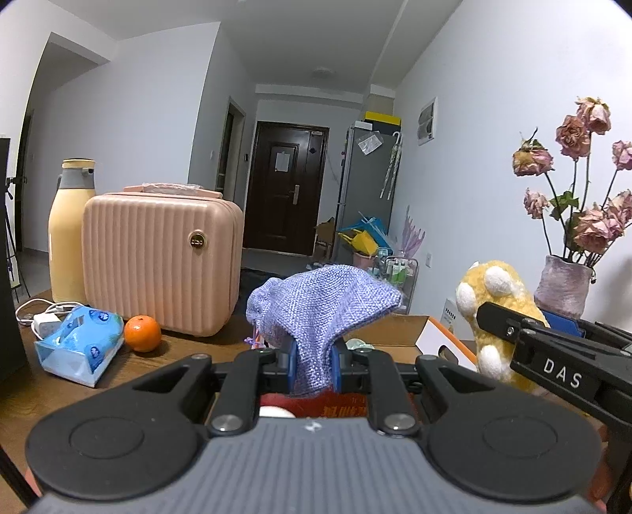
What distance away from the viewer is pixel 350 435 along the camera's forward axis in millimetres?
56

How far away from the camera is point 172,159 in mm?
2443

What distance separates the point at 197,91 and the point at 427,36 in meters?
2.158

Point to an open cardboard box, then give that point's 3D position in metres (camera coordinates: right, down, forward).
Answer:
[410, 339], at (0.196, 0.154, 0.567)

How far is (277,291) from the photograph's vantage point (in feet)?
0.544

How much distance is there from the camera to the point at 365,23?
2048mm

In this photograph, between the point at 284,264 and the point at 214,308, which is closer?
the point at 214,308

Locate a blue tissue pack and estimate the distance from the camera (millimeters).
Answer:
(77,349), 280 millimeters

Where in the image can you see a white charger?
(43, 320)

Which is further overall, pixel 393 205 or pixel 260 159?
pixel 260 159

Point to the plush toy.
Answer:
(505,295)

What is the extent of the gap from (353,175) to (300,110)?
7.416ft

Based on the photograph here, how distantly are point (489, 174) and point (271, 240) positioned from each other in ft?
13.260

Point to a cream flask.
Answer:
[66, 233]

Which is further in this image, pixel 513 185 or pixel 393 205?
pixel 393 205

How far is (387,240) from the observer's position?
2.424 meters

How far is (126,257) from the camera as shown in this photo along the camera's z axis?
436 millimetres

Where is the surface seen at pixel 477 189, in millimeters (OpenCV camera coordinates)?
(826, -380, 1308)

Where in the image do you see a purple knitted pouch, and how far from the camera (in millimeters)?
(322,306), 146 millimeters

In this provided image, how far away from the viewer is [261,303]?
169 mm

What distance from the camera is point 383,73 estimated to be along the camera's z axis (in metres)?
2.892

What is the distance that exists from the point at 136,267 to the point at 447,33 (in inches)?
96.67

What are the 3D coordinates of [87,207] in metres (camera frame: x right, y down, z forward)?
(-0.411, -0.103, 0.412)
